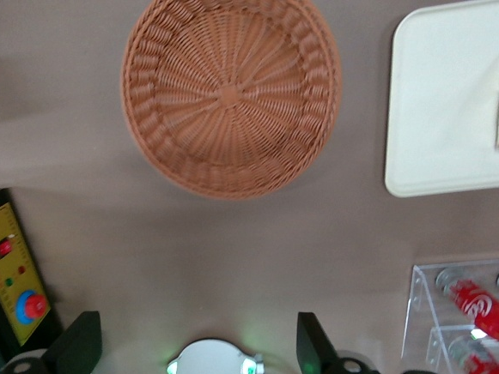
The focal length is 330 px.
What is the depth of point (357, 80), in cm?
47.9
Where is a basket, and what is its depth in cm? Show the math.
Position in the image: (230, 81)
Endpoints: (123, 99), (339, 99)
Apparent size = 339 - 123 = 216 px
Actual size ≈ 28.7 cm
Distance from the camera = focal length · actual size / apparent size = 330 · 28.7 / 216 = 43.8 cm
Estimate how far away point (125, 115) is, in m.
0.46
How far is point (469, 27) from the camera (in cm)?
44.6
